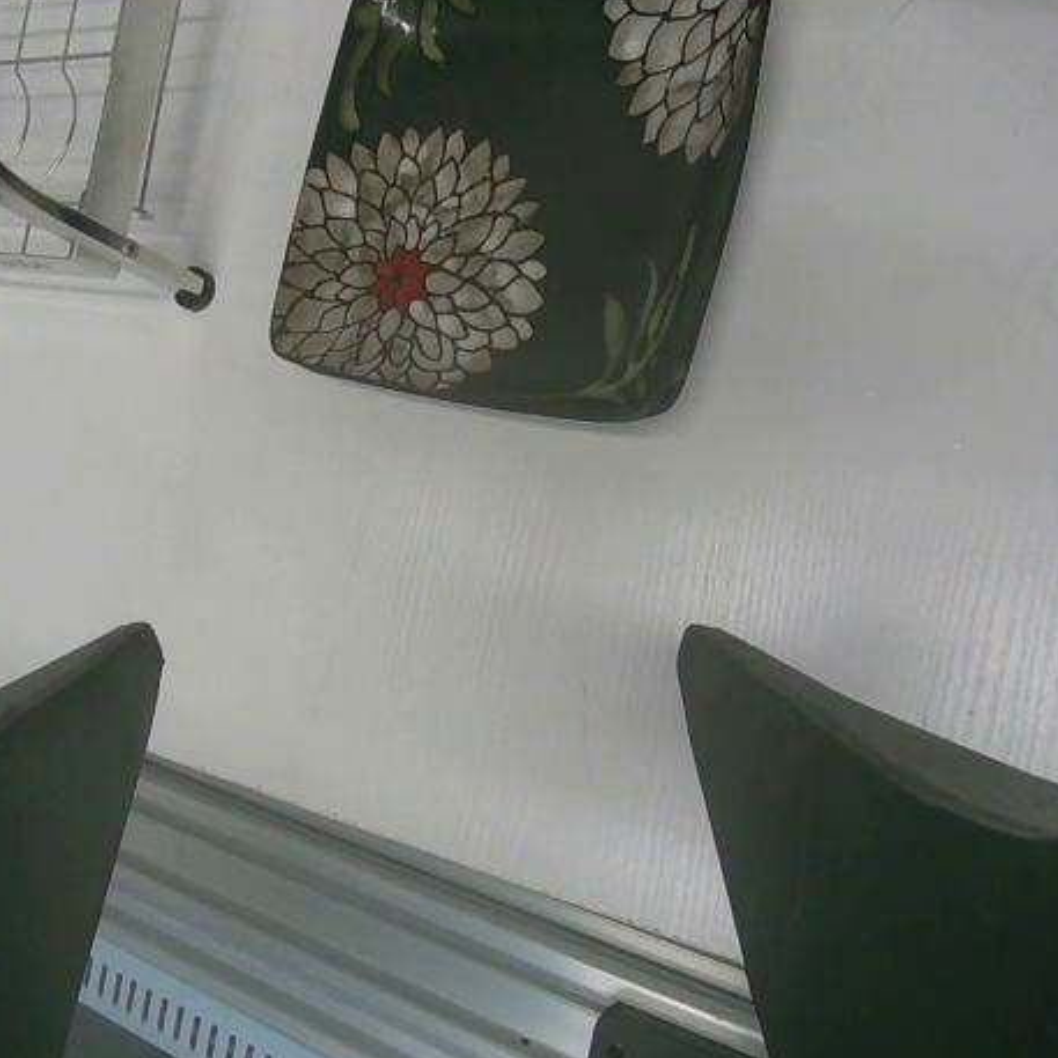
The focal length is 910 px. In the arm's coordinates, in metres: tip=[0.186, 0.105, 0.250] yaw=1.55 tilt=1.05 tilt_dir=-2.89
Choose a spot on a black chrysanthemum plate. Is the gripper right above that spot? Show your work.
Black chrysanthemum plate: at (517, 202)
Going straight down, the gripper lands at: (672, 637)
Gap right in the image ≈ -0.057 m
Gap up in the image ≈ 0.190 m
Image right, in the arm's axes = (cos(yaw), sin(yaw)) = (cos(1.55), sin(1.55)) = (0.021, 1.000)
Image up, in the arm's axes = (-sin(yaw), cos(yaw)) = (-1.000, 0.021)
Move = gap right × image right + gap up × image up = -0.057 × (0.021, 1.000) + 0.190 × (-1.000, 0.021) = (-0.191, -0.053) m
New position = tip + move = (0.186, 0.105) + (-0.191, -0.053) = (-0.005, 0.052) m
Length of the move = √((-0.191)² + (-0.053)²) = 0.198 m
Lined up (within 0.02 m)? 0.198 ≥ 0.02, so no
